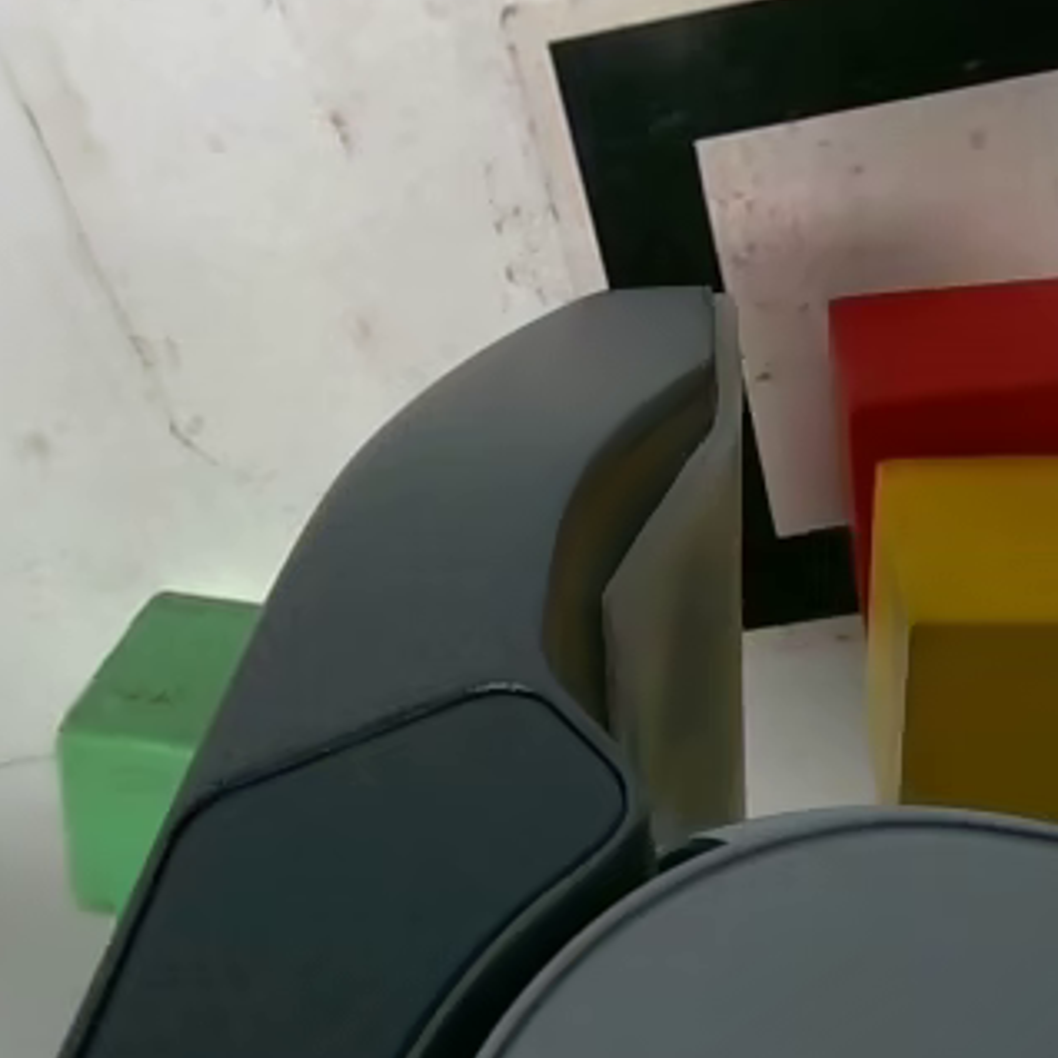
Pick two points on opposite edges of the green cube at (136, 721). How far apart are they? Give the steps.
Real span ≈ 4.9 cm
Edge pixels: (67, 870), (195, 596)
Span in the image = √((195 - 67)² + (870 - 596)²) = 302 px
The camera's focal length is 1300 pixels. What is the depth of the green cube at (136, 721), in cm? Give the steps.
Distance = focal length · real span / span in the image = 1300 · 4.9 / 302 = 21.1 cm
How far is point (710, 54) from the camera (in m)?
0.183
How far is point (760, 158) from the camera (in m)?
0.190
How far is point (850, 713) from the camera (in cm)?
23.5
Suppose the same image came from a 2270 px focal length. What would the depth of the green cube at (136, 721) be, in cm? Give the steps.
Distance = focal length · real span / span in the image = 2270 · 4.9 / 302 = 36.8 cm
